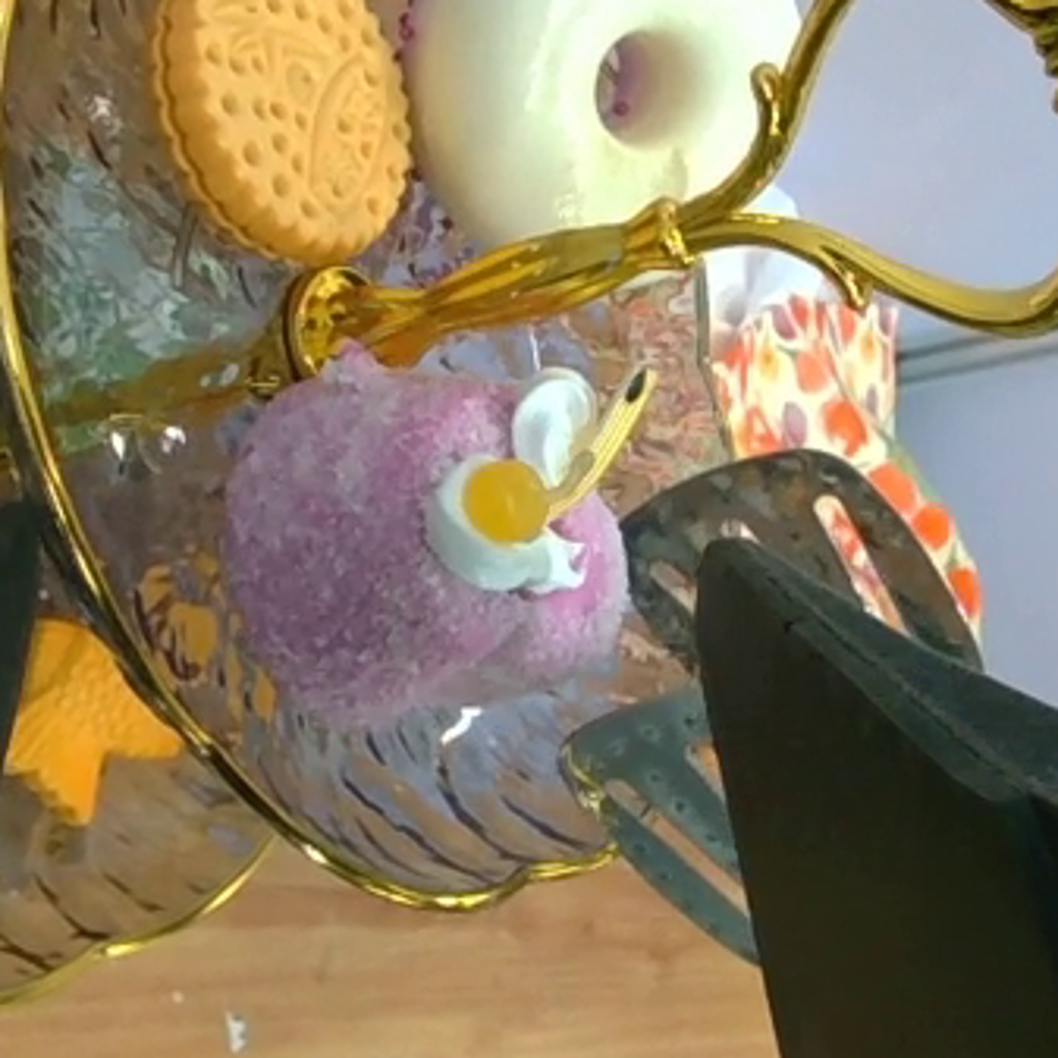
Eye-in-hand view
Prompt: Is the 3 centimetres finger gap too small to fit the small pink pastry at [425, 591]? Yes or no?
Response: yes

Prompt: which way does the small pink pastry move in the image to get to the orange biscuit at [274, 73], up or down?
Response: up

